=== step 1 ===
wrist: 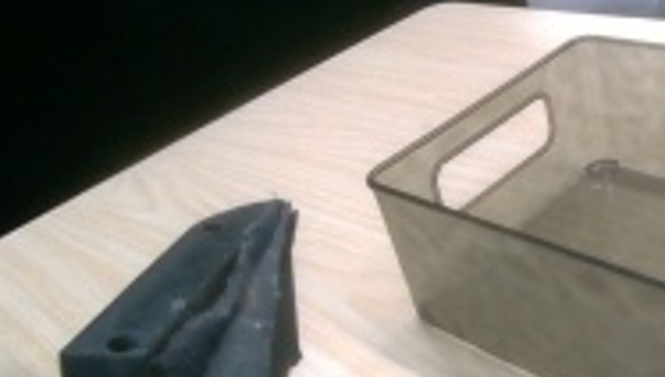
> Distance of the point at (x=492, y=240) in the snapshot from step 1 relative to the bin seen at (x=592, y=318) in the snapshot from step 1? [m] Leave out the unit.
0.044
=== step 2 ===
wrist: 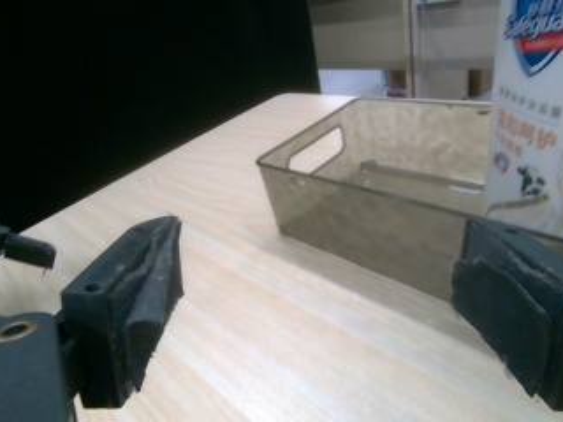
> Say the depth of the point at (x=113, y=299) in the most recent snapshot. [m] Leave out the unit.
0.066
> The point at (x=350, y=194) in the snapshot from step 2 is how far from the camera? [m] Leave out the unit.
0.260
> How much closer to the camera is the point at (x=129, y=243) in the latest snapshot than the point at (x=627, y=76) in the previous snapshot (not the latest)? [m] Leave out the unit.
0.292
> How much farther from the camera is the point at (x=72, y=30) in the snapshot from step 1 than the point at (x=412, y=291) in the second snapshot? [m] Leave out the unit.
1.062
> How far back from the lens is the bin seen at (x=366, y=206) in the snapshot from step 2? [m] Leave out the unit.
0.256
